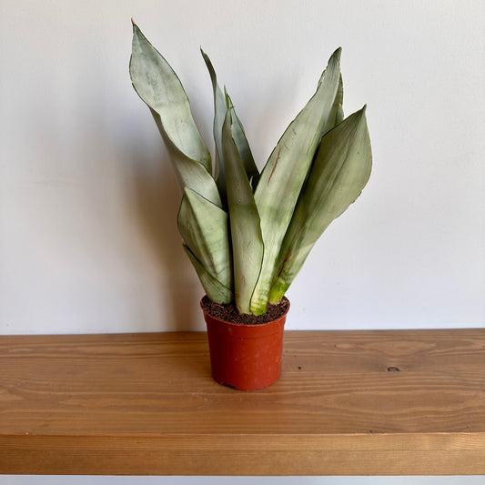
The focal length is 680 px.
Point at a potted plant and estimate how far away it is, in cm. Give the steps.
Pixel: (253, 206)
Endpoints: (204, 53), (261, 386)
Size in pixels = sqrt((261 - 204)^2 + (386 - 53)^2) = 338 px
Real size ≈ 44.9 cm
Distance = focal length * real size / size in pixels = 680 * 44.9 / 338 = 90.3 cm
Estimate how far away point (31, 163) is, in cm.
107.1
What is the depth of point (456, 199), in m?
1.084
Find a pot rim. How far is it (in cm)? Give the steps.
Pixel: (245, 324)
Endpoints: (204, 313), (285, 317)
Size in pixels = sqrt((285 - 204)^2 + (317 - 313)^2) = 81 px
Real size ≈ 11.0 cm
Distance = focal length * real size / size in pixels = 680 * 11.0 / 81 = 92.3 cm
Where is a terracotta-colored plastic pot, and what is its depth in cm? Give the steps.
Pixel: (246, 352)
Endpoints: (209, 347), (281, 357)
Size in pixels = sqrt((281 - 209)^2 + (357 - 347)^2) = 73 px
Real size ≈ 10.1 cm
Distance = focal length * real size / size in pixels = 680 * 10.1 / 73 = 94.1 cm
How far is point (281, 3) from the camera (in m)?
1.002
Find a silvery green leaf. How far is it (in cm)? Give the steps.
Pixel: (289, 176)
Endpoints: (251, 310), (338, 48)
Size in pixels = sqrt((338 - 251)^2 + (310 - 48)^2) = 276 px
Real size ≈ 36.1 cm
Distance = focal length * real size / size in pixels = 680 * 36.1 / 276 = 88.9 cm
